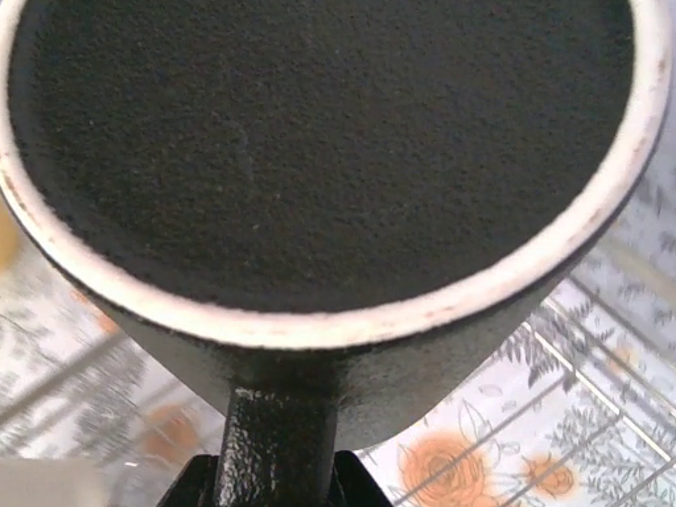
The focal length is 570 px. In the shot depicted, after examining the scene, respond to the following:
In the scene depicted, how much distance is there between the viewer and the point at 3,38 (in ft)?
0.223

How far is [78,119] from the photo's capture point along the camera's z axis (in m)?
0.064

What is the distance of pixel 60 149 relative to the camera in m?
0.062

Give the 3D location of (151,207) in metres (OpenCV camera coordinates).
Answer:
(-0.020, -0.005, 0.060)

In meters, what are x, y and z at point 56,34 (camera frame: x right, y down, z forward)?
(-0.036, -0.028, 0.069)

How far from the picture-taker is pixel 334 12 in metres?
0.074

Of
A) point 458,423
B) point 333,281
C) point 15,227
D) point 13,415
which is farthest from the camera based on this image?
point 15,227

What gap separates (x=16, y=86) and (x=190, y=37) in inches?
0.87

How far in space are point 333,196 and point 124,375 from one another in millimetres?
362

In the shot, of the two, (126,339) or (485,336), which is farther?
(126,339)

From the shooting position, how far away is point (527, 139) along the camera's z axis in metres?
0.066

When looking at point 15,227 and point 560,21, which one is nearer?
point 560,21

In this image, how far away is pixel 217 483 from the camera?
6.9cm

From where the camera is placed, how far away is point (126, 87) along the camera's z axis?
0.219ft

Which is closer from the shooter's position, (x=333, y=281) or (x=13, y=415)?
(x=333, y=281)

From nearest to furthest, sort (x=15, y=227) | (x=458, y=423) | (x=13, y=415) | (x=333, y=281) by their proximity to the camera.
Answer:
(x=333, y=281)
(x=458, y=423)
(x=13, y=415)
(x=15, y=227)

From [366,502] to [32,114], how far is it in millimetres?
62

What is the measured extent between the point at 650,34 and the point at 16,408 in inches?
16.89

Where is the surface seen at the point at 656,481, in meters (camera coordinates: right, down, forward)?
(0.165, 0.119, 0.311)

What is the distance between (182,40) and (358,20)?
0.022m

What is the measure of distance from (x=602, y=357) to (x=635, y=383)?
0.070ft

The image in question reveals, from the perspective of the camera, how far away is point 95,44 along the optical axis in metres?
0.069

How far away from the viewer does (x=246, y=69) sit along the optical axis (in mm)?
69
